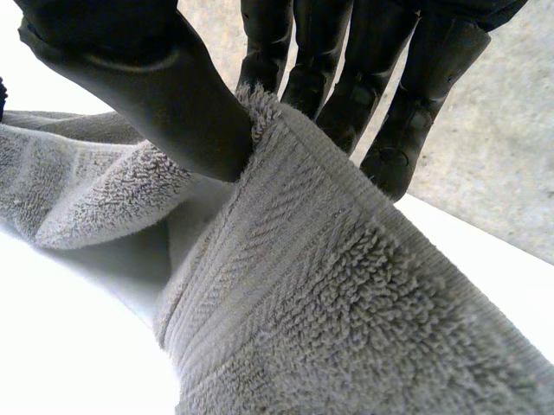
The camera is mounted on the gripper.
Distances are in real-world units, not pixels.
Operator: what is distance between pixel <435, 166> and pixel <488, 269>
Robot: about 20.2 centimetres
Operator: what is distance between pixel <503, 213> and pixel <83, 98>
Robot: about 80.1 centimetres
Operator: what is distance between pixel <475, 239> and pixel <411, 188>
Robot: about 14.5 centimetres
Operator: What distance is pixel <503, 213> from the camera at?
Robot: about 58.1 centimetres
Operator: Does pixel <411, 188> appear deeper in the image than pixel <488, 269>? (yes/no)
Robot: yes
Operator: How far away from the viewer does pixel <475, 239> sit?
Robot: about 57.7 centimetres
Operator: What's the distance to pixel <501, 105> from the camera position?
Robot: about 54.0 centimetres
